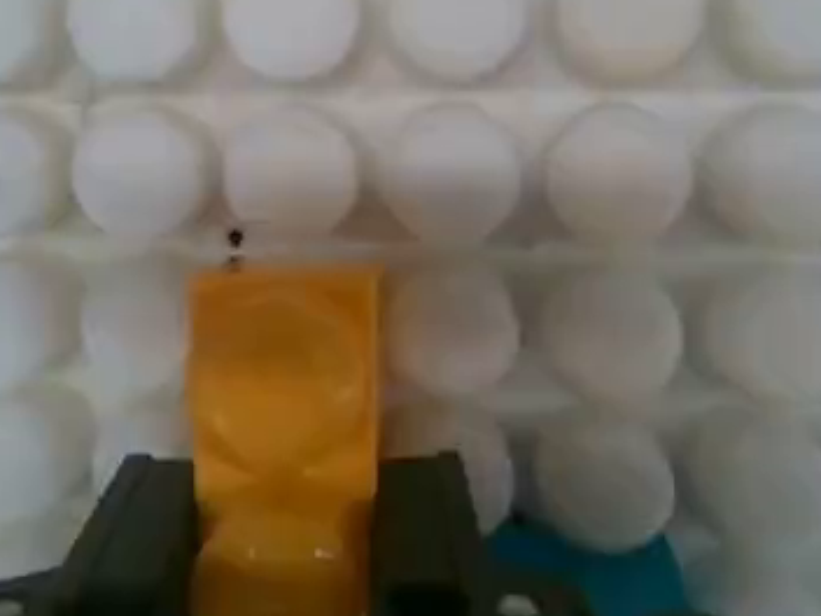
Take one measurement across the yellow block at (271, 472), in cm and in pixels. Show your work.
Actual span ≈ 2.6 cm
Endpoints: (194, 472), (376, 472)
Span in pixels = 376 − 194 = 182 px
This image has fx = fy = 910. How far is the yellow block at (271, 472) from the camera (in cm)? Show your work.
Distance from the camera = focal length × actual span ÷ span in pixels = 910 × 2.6 ÷ 182 = 13.0 cm
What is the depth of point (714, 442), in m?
0.178
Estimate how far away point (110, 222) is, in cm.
18.3
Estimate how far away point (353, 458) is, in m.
0.128
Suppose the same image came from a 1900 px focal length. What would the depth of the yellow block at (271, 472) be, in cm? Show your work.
Distance from the camera = focal length × actual span ÷ span in pixels = 1900 × 2.6 ÷ 182 = 27.1 cm
